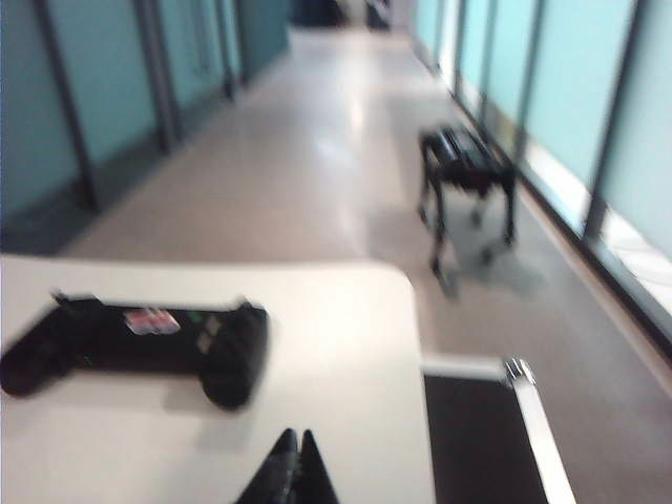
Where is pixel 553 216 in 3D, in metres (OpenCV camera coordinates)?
(1.064, -0.169, 2.408)

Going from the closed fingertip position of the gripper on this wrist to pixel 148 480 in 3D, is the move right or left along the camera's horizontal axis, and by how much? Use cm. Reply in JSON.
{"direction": "left", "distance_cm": 12.9}

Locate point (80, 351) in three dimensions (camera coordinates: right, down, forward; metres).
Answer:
(-0.229, 0.088, 0.419)

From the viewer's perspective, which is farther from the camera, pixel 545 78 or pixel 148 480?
pixel 545 78

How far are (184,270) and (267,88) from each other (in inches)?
191.31

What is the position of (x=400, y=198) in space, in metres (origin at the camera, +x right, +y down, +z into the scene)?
(0.322, -0.284, 2.627)

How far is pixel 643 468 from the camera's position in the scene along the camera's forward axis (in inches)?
45.71

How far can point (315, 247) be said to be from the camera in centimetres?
213.3

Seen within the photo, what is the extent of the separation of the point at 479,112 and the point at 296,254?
8.002ft

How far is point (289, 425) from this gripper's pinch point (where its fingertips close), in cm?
31.0

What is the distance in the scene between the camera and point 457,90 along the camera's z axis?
4622 mm

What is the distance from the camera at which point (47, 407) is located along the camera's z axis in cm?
40.0

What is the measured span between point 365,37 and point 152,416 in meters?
7.688

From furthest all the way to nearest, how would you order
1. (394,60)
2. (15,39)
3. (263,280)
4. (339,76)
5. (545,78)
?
(394,60) → (339,76) → (545,78) → (15,39) → (263,280)

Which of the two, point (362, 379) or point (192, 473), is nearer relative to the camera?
point (192, 473)

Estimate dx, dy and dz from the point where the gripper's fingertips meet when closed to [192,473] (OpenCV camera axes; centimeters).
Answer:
(-9.9, 12.4, 25.2)

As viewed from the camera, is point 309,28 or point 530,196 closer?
point 530,196

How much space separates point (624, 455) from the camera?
1194mm

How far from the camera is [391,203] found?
8.469 ft

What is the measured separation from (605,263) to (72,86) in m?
2.383

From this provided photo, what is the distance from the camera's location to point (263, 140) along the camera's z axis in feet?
11.665

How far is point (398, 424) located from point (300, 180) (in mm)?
2563

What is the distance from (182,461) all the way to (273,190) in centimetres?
243.0

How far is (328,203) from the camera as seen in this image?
101.32 inches

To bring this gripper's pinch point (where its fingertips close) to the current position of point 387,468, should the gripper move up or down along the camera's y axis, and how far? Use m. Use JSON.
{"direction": "down", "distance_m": 0.124}

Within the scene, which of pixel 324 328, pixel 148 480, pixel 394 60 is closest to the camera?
pixel 148 480

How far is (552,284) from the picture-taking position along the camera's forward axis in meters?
1.893
